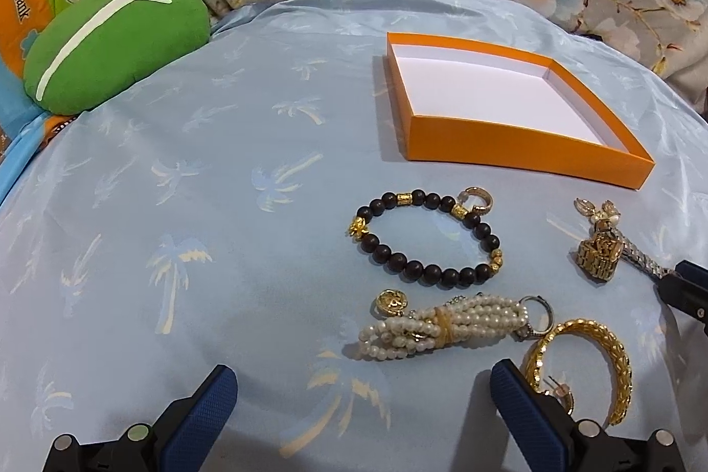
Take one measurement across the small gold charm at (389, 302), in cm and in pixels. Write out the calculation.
Actual size ~ 1.3 cm
Edge pixels: (375, 302), (407, 302)
Size in pixels = 407 - 375 = 32 px
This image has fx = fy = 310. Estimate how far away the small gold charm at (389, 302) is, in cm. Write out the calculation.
Depth = focal length * actual size / size in pixels = 310 * 1.3 / 32 = 12.6 cm
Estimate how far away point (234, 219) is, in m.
0.157
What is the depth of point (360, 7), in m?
0.362
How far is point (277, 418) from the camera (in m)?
0.106
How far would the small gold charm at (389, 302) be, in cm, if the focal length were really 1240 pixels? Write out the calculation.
Depth = focal length * actual size / size in pixels = 1240 * 1.3 / 32 = 50.4 cm
